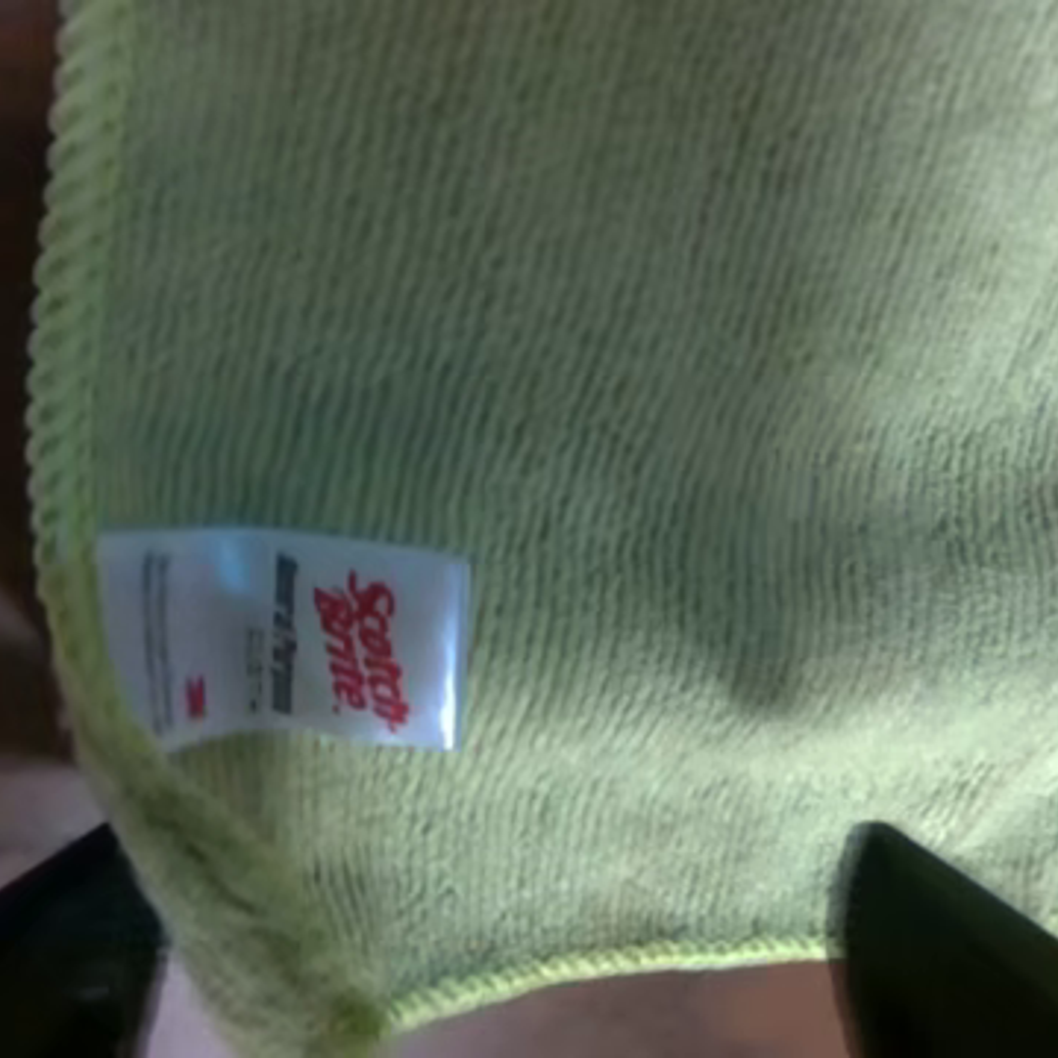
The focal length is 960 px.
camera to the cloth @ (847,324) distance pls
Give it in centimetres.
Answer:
Around 11 centimetres.
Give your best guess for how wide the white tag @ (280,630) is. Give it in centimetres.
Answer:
It's about 2 centimetres across.
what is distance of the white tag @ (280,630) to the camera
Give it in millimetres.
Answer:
Approximately 98 millimetres.
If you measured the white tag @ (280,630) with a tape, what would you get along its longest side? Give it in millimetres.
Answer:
37 millimetres.
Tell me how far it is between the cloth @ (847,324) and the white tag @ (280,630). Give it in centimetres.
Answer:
Approximately 7 centimetres.
